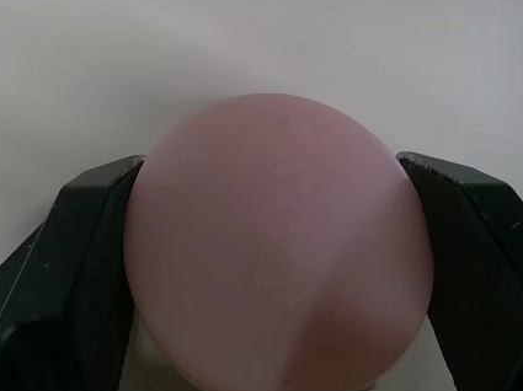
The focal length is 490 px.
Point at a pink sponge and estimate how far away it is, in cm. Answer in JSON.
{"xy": [281, 262], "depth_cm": 7.0}
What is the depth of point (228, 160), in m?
0.079
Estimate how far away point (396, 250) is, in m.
0.074
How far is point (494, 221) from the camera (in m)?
0.065
